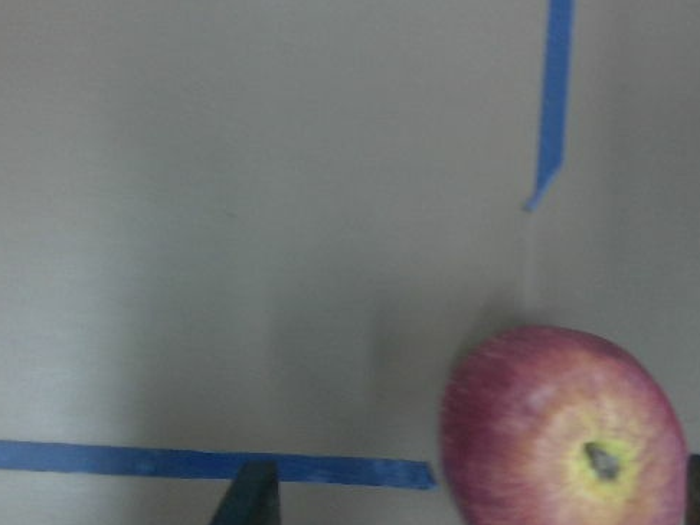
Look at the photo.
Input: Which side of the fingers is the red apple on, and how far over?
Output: right 26 millimeters
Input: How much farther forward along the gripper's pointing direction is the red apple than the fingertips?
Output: 28 millimeters
